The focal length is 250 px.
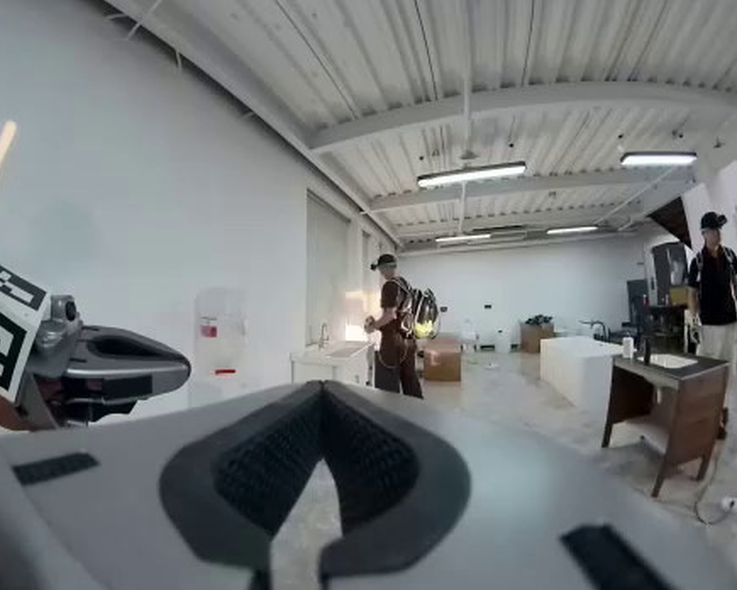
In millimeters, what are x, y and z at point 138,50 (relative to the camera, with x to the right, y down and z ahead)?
(-1274, -1385, 687)

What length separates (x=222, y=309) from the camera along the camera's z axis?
126.8cm

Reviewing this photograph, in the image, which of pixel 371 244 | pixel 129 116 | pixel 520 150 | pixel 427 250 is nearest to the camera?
pixel 129 116

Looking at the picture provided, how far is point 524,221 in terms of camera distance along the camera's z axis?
5.084 metres

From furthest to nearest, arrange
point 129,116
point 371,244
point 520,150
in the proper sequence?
point 371,244 → point 520,150 → point 129,116

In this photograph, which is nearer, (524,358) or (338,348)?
(338,348)

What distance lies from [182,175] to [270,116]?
98.4 centimetres

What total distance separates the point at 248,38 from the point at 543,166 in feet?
12.782

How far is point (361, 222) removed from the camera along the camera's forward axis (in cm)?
439.0

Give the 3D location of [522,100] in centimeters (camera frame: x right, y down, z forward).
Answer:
(135.8, -152.7, 166.2)

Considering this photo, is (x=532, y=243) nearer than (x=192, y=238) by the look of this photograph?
No

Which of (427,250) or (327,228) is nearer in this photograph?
(327,228)

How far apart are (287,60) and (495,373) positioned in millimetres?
5321

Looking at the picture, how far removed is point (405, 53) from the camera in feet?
4.598

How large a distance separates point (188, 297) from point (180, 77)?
4.825 feet

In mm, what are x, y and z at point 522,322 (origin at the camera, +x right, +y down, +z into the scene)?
(3662, 727, 5880)

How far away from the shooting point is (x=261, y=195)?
1.894 metres

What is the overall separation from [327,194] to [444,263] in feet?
12.910

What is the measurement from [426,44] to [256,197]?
175.1 centimetres

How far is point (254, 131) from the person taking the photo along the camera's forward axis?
176.0 centimetres

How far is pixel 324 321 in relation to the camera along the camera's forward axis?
321.8cm

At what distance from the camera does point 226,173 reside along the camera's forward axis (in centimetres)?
150.2

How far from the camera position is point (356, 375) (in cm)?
251.2
